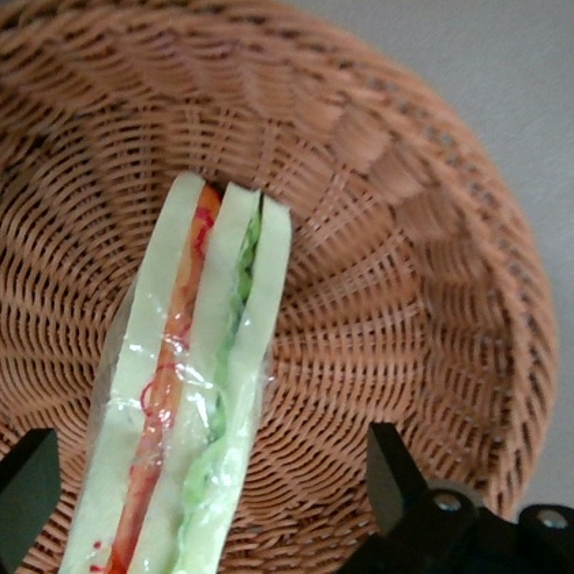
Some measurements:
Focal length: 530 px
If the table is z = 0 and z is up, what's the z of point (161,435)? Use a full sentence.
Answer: Measured up from the table, point (161,435) is at 0.099 metres.
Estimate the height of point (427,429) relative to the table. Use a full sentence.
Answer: Point (427,429) is 0.021 metres above the table.
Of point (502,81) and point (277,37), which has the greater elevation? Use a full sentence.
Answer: Of point (502,81) and point (277,37), point (277,37) is higher.
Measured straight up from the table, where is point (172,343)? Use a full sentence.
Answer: Measured up from the table, point (172,343) is at 0.082 metres.
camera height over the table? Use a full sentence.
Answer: The camera is 0.231 metres above the table.
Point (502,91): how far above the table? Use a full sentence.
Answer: Point (502,91) is 0.000 metres above the table.
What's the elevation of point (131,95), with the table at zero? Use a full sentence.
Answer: Point (131,95) is 0.017 metres above the table.
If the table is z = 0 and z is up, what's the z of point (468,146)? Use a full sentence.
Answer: Measured up from the table, point (468,146) is at 0.056 metres.
